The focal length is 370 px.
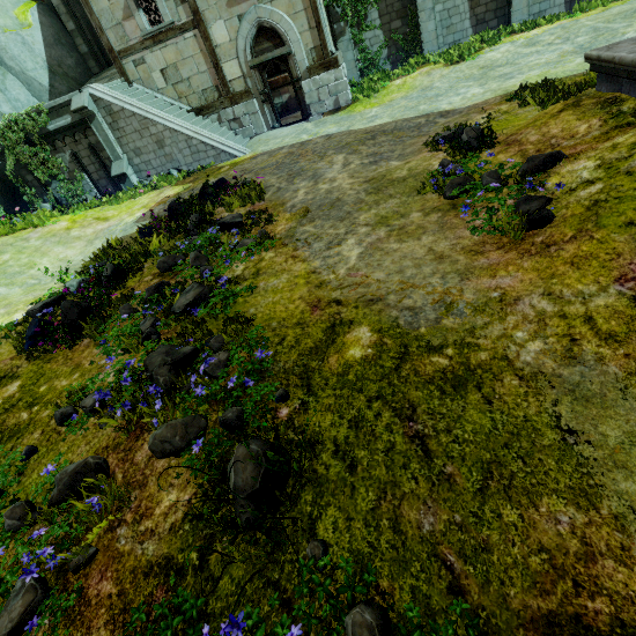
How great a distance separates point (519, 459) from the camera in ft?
8.36

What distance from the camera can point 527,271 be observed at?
152 inches

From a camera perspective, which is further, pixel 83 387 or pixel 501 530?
pixel 83 387

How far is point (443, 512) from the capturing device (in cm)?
245

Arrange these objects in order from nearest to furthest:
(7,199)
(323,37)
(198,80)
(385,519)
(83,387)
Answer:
(385,519) < (83,387) < (323,37) < (198,80) < (7,199)

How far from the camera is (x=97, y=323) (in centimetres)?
579

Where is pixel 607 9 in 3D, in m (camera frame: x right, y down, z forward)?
(10.24, -10.91, 12.57)

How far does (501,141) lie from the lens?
680 centimetres

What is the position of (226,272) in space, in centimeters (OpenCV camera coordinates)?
(-156, -79, 623)

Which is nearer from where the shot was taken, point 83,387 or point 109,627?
point 109,627

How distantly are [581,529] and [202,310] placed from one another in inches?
175

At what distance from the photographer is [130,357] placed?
505cm

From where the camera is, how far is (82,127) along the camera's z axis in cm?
1393

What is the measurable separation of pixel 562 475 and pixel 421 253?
3.06 metres

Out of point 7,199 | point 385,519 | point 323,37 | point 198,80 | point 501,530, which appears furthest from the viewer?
point 7,199

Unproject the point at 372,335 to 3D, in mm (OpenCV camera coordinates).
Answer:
(576, 179, 3914)

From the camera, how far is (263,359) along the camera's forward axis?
164 inches

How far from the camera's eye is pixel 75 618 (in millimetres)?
2654

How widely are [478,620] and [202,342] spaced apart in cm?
373

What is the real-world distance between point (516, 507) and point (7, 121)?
63.0 ft

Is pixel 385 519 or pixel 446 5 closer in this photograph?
pixel 385 519

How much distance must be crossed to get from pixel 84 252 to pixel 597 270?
11.6 meters

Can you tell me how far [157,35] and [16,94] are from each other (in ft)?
25.8
